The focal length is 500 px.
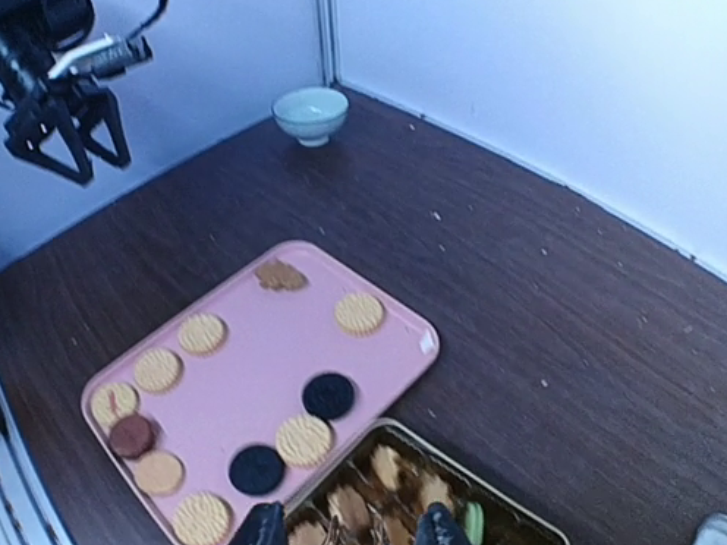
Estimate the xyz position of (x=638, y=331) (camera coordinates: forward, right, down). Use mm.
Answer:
(478, 296, 65)

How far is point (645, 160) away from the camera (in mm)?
556

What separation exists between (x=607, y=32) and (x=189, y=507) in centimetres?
66.3

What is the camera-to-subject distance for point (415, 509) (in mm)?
333

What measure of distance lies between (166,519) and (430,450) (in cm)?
22.2

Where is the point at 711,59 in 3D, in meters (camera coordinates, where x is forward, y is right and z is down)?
(0.425, 0.391, -0.232)

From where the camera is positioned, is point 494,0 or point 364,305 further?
point 494,0

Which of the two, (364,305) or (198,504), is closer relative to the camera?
(198,504)

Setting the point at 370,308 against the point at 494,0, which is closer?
the point at 370,308

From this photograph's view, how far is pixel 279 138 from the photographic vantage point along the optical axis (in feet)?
2.44

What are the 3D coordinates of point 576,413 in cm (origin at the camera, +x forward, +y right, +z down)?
(41.9, 19.7, 13.1)

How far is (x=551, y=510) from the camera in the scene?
359 millimetres

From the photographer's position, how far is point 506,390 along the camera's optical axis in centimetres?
44.0

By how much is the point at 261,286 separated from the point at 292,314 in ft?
0.17

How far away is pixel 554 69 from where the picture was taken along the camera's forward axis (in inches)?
23.09

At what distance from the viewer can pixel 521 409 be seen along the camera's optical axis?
42.7cm

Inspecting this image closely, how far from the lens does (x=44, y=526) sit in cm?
33.9

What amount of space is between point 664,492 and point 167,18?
0.83 metres

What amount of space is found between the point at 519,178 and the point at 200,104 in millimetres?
506

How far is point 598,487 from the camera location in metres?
0.37

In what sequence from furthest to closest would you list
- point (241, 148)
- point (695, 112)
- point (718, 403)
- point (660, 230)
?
point (241, 148) → point (660, 230) → point (695, 112) → point (718, 403)

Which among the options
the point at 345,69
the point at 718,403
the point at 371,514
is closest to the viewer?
the point at 371,514

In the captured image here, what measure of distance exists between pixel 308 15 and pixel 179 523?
80.4 cm
